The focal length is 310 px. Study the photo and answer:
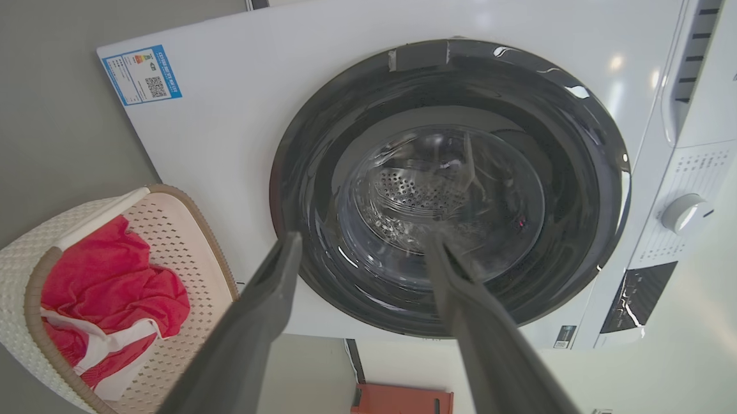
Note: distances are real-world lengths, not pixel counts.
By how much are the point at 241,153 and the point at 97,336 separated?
284 millimetres

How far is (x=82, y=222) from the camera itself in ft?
0.992

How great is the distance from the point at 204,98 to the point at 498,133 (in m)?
0.395

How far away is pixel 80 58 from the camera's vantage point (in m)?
0.415

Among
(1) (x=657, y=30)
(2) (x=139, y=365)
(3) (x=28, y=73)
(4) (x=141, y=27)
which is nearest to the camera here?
(1) (x=657, y=30)

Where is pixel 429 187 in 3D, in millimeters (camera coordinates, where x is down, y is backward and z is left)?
(-31, -476, -94)

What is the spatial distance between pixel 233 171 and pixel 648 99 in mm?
548

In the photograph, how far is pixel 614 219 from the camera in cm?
37.9

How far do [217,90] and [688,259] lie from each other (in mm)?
800

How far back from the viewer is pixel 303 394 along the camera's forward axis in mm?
1058

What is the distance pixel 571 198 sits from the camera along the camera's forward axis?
0.388 m

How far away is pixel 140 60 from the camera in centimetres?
40.6

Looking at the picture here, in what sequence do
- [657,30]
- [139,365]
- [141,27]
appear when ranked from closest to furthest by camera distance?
[657,30] < [139,365] < [141,27]

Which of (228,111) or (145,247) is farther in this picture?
(145,247)

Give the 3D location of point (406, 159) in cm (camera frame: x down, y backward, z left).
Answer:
(-6.9, -45.0, -5.6)

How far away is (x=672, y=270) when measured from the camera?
457 mm

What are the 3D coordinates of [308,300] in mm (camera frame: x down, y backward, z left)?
(187, -625, 119)

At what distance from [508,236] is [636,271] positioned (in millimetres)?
196

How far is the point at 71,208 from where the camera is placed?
1.257 feet

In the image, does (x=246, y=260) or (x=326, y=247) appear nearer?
(x=326, y=247)

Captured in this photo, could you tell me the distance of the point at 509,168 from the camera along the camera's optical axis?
1.358 feet

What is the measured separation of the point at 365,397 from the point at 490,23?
175.0 cm

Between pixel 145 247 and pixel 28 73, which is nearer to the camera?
pixel 28 73
